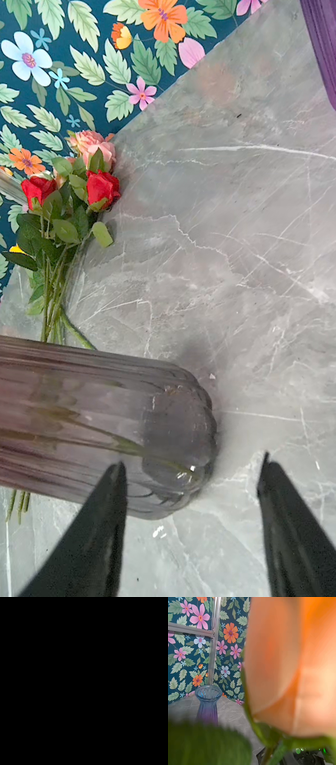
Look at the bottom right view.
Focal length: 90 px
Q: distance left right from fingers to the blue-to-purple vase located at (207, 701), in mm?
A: Something like 181 mm to the left.
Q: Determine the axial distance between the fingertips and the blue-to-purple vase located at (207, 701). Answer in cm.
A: That'd be 21.9 cm.
